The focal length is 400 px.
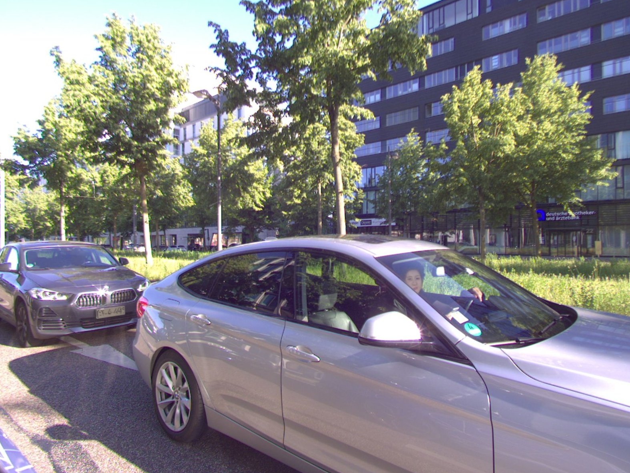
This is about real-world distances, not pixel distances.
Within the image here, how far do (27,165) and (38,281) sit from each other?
69.3ft

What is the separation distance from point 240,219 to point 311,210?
10571 mm

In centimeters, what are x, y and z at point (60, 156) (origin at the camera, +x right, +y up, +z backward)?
(-1361, 415, -2105)

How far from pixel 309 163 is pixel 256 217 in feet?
64.7

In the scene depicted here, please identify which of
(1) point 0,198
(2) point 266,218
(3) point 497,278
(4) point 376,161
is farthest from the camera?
(4) point 376,161

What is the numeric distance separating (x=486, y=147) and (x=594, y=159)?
15163mm

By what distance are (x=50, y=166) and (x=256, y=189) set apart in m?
13.9

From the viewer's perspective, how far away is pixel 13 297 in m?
5.95

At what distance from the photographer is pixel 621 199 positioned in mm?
35230

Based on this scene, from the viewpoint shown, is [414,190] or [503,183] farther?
[414,190]

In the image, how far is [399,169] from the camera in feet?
110

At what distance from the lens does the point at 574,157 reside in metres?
24.4

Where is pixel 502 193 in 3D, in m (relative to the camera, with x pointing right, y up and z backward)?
(12.79, 2.87, -27.44)

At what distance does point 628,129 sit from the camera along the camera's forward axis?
116ft

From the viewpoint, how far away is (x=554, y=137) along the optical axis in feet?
90.8

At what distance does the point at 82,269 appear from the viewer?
20.8 feet

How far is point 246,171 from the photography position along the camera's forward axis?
32.3 m

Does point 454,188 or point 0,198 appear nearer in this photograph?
point 454,188

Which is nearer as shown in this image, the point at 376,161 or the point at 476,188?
the point at 476,188

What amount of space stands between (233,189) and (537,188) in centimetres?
2115

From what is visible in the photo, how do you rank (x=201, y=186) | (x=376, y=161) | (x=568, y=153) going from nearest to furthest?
(x=568, y=153) → (x=201, y=186) → (x=376, y=161)

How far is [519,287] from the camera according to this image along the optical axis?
2828 millimetres

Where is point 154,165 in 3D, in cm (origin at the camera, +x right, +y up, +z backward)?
(-654, 282, -1614)
